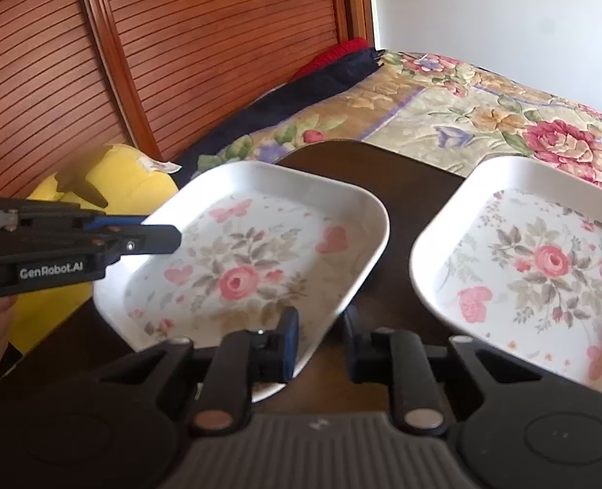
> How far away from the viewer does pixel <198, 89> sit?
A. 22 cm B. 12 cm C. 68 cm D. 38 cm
C. 68 cm
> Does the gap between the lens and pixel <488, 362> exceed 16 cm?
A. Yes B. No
B. No
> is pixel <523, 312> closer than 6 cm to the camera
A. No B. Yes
A. No
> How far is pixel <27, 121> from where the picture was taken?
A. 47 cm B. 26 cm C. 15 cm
A. 47 cm
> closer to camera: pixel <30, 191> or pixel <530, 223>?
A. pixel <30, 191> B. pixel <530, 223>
B. pixel <530, 223>
